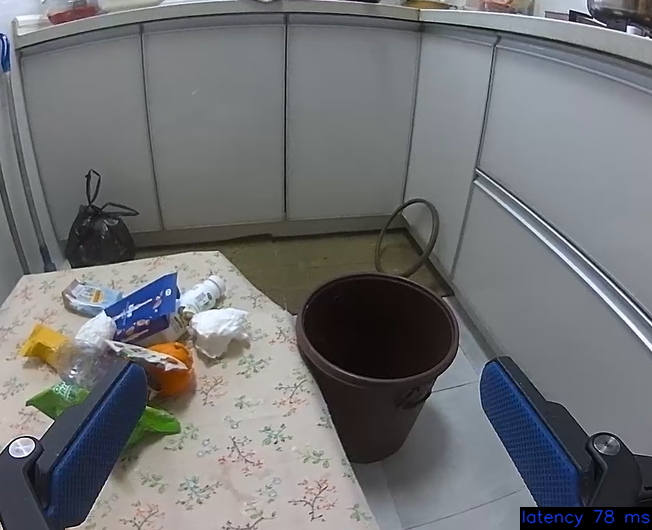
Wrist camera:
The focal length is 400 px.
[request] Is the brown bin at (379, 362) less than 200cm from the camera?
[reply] yes
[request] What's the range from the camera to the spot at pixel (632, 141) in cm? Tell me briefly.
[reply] 43.5cm, roughly.
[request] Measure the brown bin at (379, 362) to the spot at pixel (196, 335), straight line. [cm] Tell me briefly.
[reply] About 40.9cm, straight-line.
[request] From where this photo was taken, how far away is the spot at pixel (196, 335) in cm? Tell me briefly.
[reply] Close to 56.0cm.
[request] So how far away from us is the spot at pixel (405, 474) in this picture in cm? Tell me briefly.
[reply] Close to 67.9cm.
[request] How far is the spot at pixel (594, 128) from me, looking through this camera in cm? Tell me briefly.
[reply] 50.8cm, roughly.
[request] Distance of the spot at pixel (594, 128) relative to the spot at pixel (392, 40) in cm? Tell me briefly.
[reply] Approximately 71.6cm.
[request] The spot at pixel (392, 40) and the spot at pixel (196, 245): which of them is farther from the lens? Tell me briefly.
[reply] The more distant is the spot at pixel (196, 245).
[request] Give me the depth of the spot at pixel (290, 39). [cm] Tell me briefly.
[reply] Roughly 97.3cm.
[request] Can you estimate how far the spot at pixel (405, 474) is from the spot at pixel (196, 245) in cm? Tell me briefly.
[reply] Just about 94.9cm.
